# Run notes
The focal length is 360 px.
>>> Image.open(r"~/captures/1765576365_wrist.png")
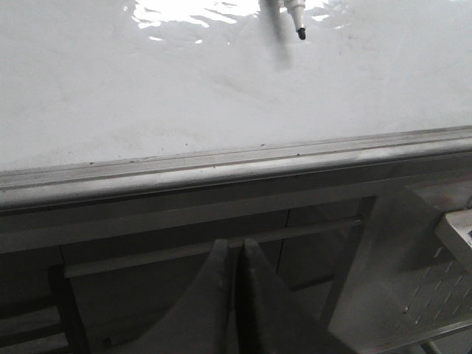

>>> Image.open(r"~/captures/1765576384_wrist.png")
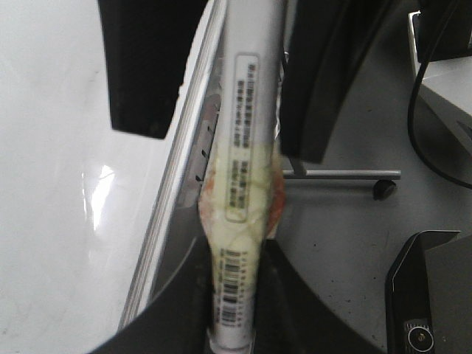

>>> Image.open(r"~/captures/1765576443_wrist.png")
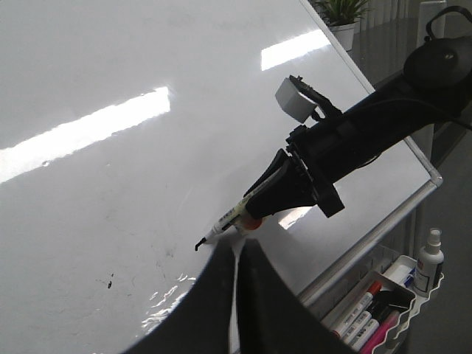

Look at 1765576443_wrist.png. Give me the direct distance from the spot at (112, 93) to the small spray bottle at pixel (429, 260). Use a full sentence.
The real-world distance between the spot at (112, 93) and the small spray bottle at pixel (429, 260) is approximately 58.1 centimeters.
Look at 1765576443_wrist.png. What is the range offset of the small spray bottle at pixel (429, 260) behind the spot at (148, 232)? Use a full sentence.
Subtracting the depth of the spot at (148, 232) from that of the small spray bottle at pixel (429, 260) gives 25.1 centimeters.
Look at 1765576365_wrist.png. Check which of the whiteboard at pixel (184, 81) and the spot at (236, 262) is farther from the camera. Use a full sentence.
Comparing the spot at (236, 262) and the whiteboard at pixel (184, 81), the more distant object is the whiteboard at pixel (184, 81).
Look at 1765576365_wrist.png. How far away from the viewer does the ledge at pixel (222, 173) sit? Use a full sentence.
The distance between the camera and the ledge at pixel (222, 173) comes out to 22.6 centimeters.
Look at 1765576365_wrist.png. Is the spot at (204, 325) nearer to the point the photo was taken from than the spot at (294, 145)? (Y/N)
Y
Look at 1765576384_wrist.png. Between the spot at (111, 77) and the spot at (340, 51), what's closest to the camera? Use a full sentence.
Of the spot at (340, 51) and the spot at (111, 77), the one nearer the lens is the spot at (340, 51).
